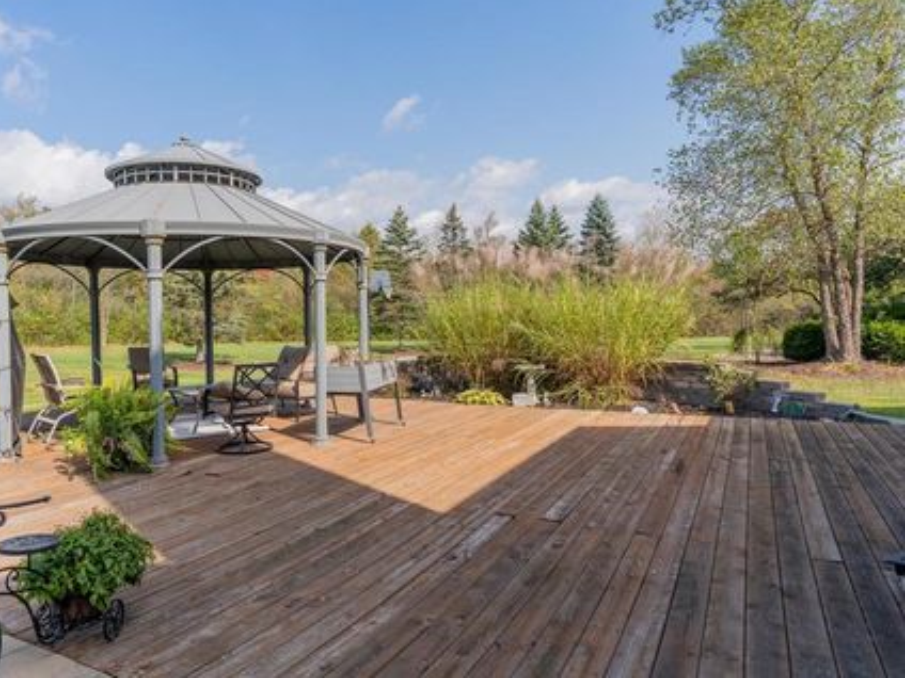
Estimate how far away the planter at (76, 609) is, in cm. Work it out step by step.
Edges: (64, 623), (99, 610)
True span ~ 13.9 cm
Span in the image = sqrt((99 - 64)**2 + (623 - 610)**2) = 37 px
Focal length ~ 620 px
Distance = focal length * true span / span in the image = 620 * 13.9 / 37 = 232.9 cm
